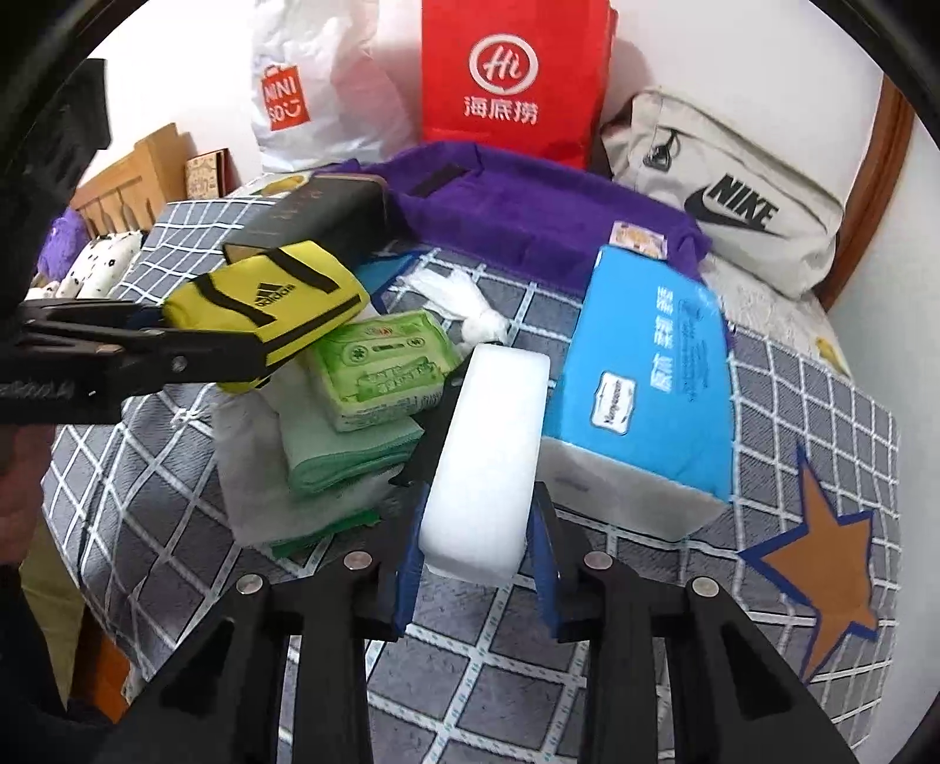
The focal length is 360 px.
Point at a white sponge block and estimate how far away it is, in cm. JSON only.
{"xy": [474, 520], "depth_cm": 9.6}
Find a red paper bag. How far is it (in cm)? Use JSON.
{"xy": [494, 91], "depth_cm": 32.4}
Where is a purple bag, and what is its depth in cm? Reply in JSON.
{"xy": [536, 218], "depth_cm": 32.6}
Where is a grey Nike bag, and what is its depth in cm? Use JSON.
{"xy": [732, 181], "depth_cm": 28.1}
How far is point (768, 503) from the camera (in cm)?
16.9
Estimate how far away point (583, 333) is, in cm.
16.1
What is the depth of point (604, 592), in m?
0.068
